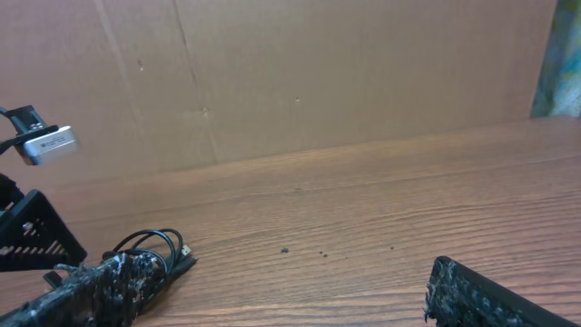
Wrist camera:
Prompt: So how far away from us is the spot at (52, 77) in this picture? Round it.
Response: 0.58 meters or so.

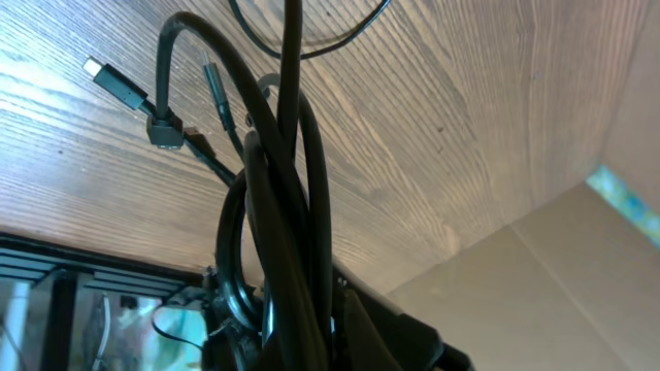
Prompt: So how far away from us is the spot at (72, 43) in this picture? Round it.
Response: 0.24 meters or so.

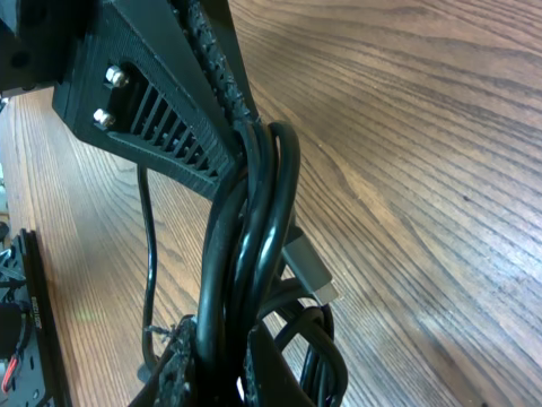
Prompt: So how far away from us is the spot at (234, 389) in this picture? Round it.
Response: 0.08 meters or so.

